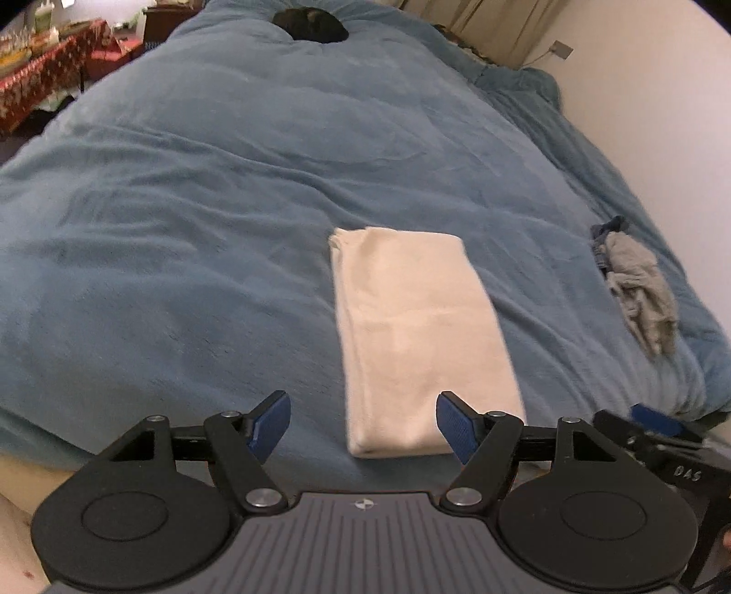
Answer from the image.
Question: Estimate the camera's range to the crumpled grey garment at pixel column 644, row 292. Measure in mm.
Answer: Around 416 mm.

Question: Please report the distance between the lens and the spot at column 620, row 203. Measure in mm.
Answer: I'd say 863 mm.

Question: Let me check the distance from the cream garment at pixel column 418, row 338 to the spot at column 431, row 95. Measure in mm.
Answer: About 664 mm, straight-line.

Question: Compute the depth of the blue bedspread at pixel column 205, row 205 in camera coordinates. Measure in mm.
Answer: Its depth is about 292 mm.

